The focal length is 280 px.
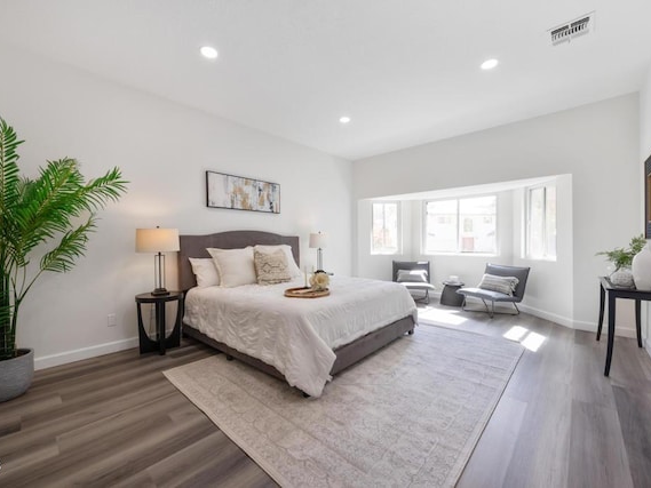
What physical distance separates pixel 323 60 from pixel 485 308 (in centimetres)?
435

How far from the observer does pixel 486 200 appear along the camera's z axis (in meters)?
5.39

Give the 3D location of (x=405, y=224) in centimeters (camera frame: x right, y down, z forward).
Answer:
(173, -43, 619)

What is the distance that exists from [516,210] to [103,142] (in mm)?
5952

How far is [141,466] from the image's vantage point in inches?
57.6

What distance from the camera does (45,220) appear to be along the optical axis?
2102 mm

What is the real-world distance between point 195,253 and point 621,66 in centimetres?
490

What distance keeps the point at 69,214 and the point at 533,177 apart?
531cm

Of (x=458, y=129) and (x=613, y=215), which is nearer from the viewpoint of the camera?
(x=613, y=215)

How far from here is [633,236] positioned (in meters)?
3.36

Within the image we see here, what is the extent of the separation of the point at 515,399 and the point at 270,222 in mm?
3580

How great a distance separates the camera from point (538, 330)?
12.2 feet

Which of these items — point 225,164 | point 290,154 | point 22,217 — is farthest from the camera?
point 290,154

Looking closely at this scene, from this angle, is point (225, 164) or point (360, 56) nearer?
point (360, 56)

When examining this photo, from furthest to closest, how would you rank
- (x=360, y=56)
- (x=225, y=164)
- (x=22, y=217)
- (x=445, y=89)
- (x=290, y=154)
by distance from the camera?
(x=290, y=154) → (x=225, y=164) → (x=445, y=89) → (x=360, y=56) → (x=22, y=217)

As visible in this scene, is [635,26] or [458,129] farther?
[458,129]

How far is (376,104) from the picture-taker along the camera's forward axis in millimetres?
3498

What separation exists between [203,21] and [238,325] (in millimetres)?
2479

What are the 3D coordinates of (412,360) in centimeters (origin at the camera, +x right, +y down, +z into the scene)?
(85, 115, 280)

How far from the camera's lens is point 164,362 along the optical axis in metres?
2.73

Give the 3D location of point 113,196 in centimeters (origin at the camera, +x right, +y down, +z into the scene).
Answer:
(-212, -48, 275)

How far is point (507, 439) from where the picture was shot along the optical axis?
171cm

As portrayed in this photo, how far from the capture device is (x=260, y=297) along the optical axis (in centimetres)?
262
